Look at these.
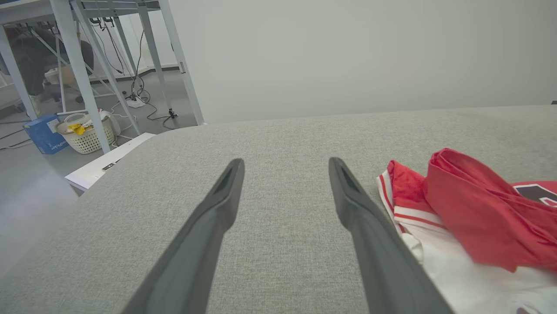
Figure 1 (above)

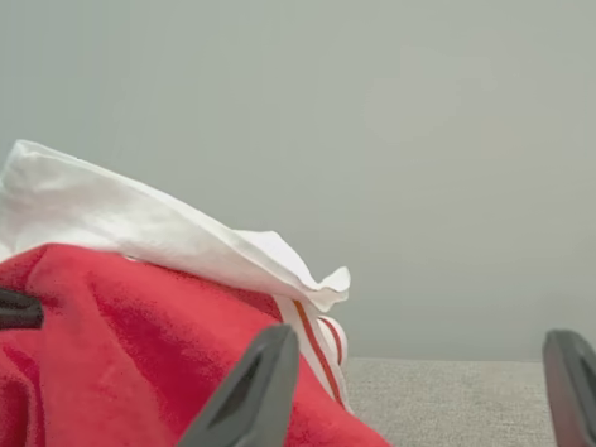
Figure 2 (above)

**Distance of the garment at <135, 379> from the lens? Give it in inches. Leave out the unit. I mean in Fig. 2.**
7.1

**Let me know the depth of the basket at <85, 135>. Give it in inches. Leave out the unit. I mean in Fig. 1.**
39.6

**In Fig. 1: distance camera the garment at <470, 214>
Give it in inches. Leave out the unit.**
5.9

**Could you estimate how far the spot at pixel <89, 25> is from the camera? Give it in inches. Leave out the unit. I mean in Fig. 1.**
36.6

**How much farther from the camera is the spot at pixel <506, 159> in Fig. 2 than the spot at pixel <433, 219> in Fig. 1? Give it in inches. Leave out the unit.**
11.6

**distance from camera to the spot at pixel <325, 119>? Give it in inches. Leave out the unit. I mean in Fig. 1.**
16.4

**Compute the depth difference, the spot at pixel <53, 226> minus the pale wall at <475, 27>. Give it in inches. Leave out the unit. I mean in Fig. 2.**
-10.9

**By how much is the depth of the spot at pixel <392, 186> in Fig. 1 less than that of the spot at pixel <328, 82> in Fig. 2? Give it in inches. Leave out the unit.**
12.6

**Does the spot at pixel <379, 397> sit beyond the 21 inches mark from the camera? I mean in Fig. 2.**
No.

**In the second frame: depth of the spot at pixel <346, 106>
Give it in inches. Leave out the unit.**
20.9

